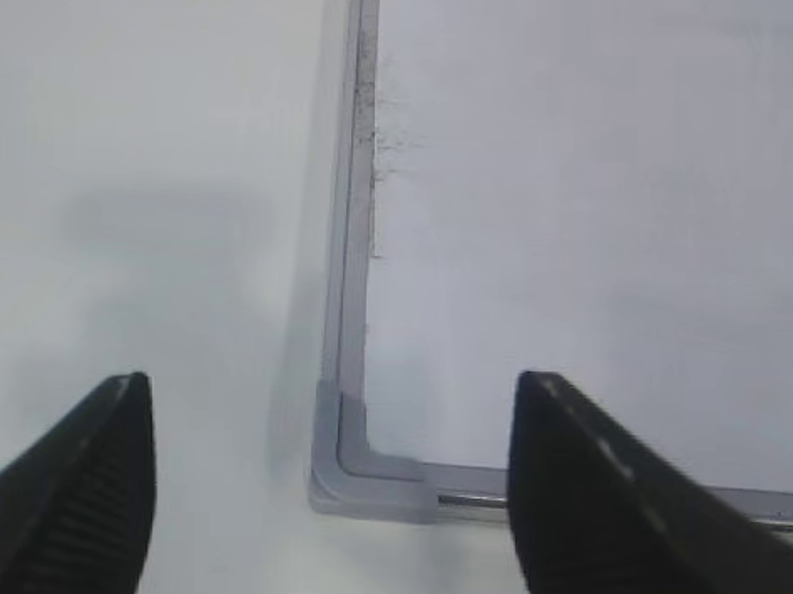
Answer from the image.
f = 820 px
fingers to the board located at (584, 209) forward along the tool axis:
25 centimeters
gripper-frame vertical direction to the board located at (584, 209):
down
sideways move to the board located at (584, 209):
12 centimeters right
